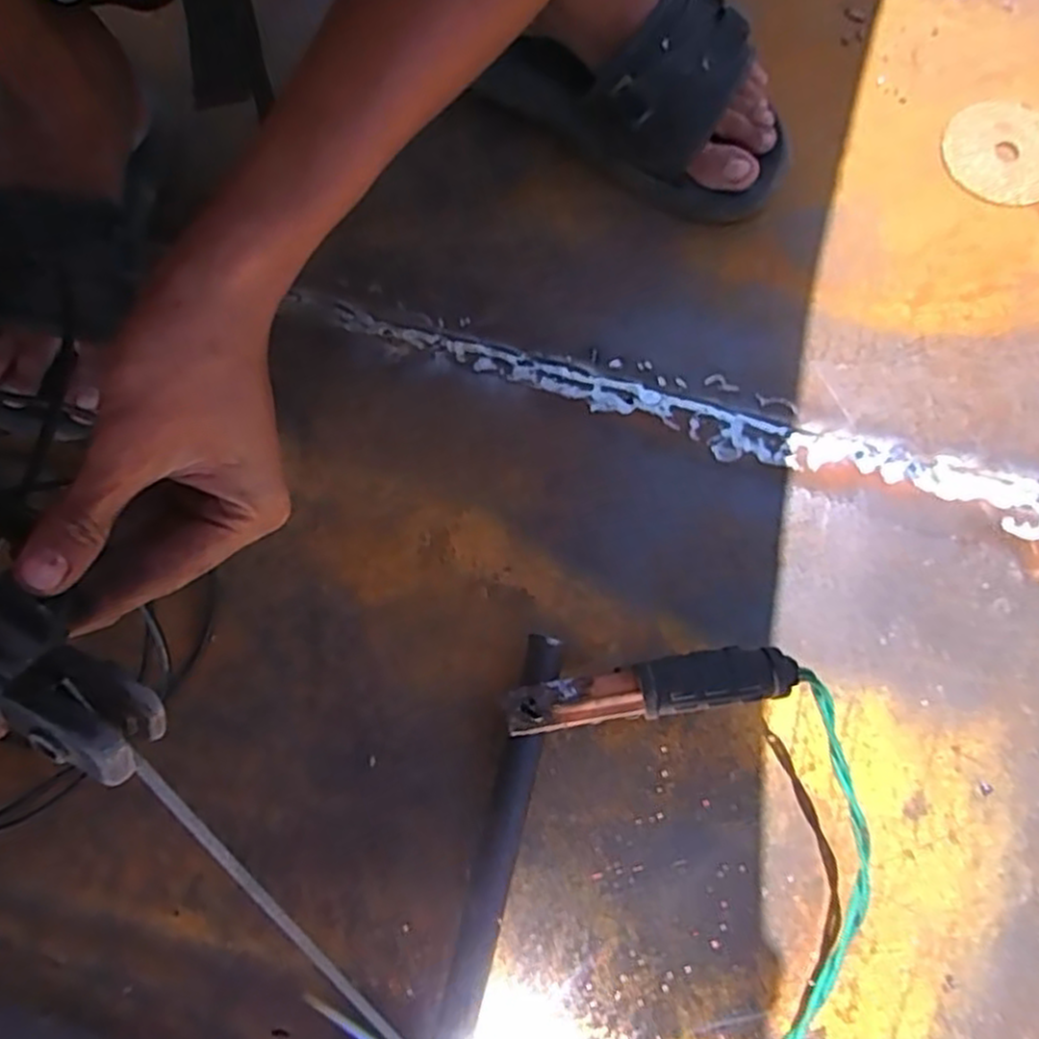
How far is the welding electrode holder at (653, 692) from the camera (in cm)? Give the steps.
Edges: (504, 713), (797, 665)
Real size ≈ 15.1 cm
Size in pixels = √((797 - 504)² + (713 - 665)²) = 297 px
Focal length ≈ 750 px
Distance from the camera = focal length × real size / size in pixels = 750 × 15.1 / 297 = 38.1 cm
